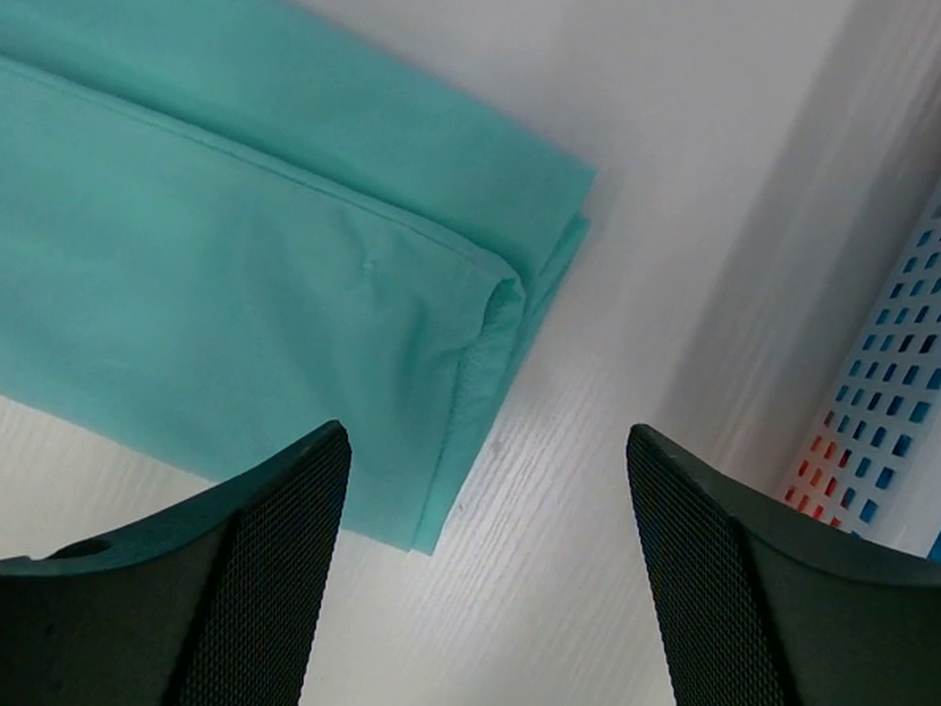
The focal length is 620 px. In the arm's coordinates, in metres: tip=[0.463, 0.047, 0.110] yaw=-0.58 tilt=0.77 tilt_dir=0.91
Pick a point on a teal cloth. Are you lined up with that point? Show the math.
Teal cloth: at (260, 233)
Going straight down, the gripper lands at: (472, 384)
Error right in the image ≈ -0.078 m
Error up in the image ≈ 0.054 m
Image right, in the arm's axes = (cos(yaw), sin(yaw)) = (cos(-0.58), sin(-0.58)) = (0.836, -0.548)
Image up, in the arm's axes = (-sin(yaw), cos(yaw)) = (0.548, 0.836)
Move = error right · image right + error up · image up = -0.078 · (0.836, -0.548) + 0.054 · (0.548, 0.836) = (-0.036, 0.088) m
Goal = tip + move = (0.463, 0.047) + (-0.036, 0.088) = (0.427, 0.135) m
Distance to move = √((-0.036)² + 0.088²) = 0.095 m
Lined up (within 0.02 m)? 0.095 ≥ 0.02, so no
